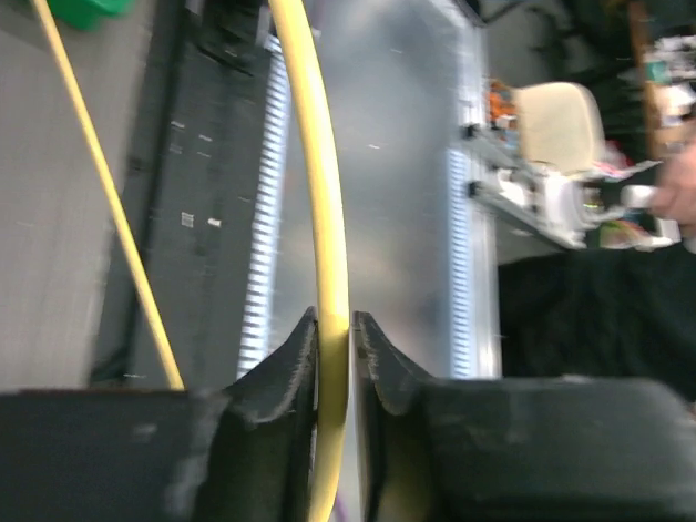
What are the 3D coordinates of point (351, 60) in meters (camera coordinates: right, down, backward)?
(0.006, -0.286, -0.618)

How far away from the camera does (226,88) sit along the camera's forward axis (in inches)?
18.30

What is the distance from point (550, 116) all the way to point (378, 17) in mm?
1131

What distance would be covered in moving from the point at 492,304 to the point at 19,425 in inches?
31.17

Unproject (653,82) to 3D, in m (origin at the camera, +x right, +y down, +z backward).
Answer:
(2.134, -1.247, -3.006)

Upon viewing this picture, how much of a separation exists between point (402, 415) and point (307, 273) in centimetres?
45.6

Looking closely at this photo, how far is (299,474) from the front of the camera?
0.234 ft

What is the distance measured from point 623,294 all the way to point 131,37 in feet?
3.422

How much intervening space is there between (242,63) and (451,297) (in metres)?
0.445

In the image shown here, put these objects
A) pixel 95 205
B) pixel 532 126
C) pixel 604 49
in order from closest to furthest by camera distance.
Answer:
pixel 95 205 < pixel 532 126 < pixel 604 49

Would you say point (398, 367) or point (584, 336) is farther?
point (584, 336)

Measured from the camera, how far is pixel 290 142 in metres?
0.515

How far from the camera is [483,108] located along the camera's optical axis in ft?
2.879

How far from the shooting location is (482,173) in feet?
2.710

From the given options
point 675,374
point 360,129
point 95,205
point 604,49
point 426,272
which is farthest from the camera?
point 604,49

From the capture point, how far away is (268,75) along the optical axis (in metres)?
0.506

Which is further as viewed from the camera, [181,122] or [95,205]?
[181,122]

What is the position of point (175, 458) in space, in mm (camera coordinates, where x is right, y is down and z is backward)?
(-12, 14, -31)

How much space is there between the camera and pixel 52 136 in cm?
34.8

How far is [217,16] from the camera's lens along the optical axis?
0.465 m

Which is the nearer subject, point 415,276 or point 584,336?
point 415,276

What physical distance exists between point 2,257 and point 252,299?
0.205 meters

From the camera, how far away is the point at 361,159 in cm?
59.7
